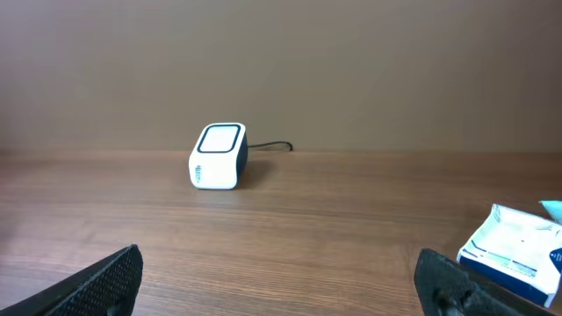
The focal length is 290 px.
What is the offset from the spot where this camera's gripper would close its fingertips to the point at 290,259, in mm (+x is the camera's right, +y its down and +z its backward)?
(15, 91, -256)

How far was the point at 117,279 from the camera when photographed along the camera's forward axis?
0.081 m

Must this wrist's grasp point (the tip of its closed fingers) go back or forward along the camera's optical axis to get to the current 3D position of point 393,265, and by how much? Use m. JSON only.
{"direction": "forward", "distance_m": 0.233}

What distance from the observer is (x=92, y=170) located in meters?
0.642

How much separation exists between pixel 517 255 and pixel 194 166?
46.3 centimetres

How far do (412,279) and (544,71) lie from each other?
457mm

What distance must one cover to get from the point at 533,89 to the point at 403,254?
417 millimetres

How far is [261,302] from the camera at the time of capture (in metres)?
0.298

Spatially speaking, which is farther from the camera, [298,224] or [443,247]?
[298,224]

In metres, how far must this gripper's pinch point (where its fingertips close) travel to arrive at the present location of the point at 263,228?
0.321

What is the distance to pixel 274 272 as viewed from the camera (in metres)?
0.334

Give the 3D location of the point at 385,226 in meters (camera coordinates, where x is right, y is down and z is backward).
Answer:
(0.147, 0.095, -0.391)

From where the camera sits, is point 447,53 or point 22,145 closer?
point 447,53

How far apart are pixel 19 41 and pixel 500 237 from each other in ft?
3.255

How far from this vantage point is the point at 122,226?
44.0 centimetres

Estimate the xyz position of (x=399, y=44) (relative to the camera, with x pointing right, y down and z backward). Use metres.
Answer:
(0.218, -0.204, -0.512)

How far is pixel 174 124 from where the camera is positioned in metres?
0.678

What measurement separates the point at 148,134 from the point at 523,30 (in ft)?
2.565

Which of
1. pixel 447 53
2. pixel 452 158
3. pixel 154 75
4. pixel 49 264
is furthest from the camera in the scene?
pixel 154 75

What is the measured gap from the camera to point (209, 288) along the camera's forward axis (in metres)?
0.320

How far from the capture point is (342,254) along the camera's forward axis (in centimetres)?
35.0

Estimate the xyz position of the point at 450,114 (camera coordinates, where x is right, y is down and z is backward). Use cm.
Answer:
(33.3, -8.2, -54.8)

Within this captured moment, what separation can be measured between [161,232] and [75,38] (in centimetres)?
51.4

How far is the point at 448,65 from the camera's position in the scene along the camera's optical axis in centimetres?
51.2

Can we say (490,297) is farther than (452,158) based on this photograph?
No

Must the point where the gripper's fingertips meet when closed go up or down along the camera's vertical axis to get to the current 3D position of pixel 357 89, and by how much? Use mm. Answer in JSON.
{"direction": "up", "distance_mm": 167}

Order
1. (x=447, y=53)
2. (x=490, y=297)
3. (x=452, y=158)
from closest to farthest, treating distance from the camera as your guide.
1. (x=490, y=297)
2. (x=447, y=53)
3. (x=452, y=158)
